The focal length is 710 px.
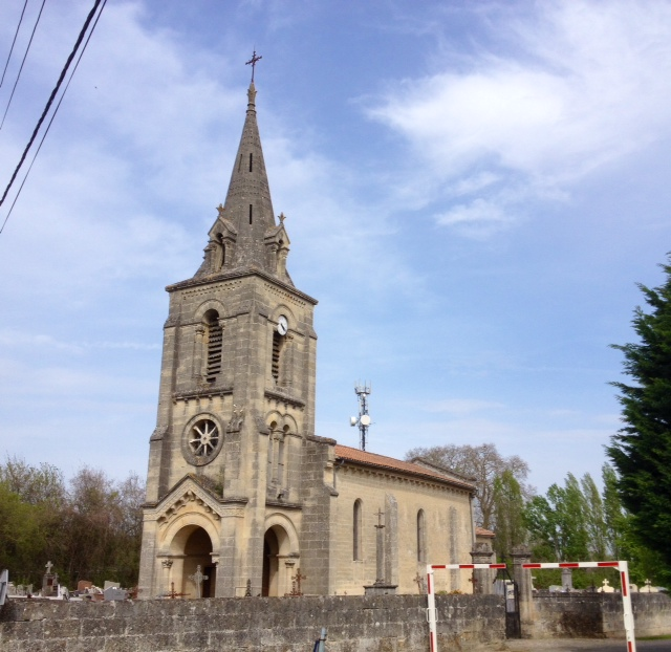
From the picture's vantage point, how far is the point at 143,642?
490 inches

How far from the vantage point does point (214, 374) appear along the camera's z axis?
29.8 meters

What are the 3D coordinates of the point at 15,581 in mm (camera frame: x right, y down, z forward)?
(-20290, 16173, 44812)

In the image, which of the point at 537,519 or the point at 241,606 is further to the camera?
the point at 537,519

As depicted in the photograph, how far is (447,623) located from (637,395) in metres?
7.72

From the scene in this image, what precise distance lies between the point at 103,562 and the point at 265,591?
28.1 m

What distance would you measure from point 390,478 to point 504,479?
29540 mm

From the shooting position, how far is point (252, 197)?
32.9m

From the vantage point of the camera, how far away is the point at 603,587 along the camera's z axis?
42.1m

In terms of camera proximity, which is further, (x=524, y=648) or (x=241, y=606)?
(x=524, y=648)

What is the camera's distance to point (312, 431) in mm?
30578

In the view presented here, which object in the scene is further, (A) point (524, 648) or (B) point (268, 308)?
(B) point (268, 308)

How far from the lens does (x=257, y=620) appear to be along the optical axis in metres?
14.1

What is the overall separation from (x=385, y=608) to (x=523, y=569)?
991 centimetres

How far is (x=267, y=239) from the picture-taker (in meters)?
32.2

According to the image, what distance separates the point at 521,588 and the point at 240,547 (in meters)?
10.1

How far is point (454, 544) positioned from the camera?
36.3 meters

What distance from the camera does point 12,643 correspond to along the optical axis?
35.8 feet

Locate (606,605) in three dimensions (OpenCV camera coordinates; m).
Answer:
(9.58, 9.87, 25.00)

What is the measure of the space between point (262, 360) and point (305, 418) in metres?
3.78

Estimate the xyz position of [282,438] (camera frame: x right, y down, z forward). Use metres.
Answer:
(-2.20, 4.69, 29.41)

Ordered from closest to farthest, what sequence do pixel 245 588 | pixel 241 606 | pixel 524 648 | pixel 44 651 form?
pixel 44 651
pixel 241 606
pixel 524 648
pixel 245 588

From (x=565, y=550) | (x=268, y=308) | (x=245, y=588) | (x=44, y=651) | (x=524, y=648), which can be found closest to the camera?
(x=44, y=651)
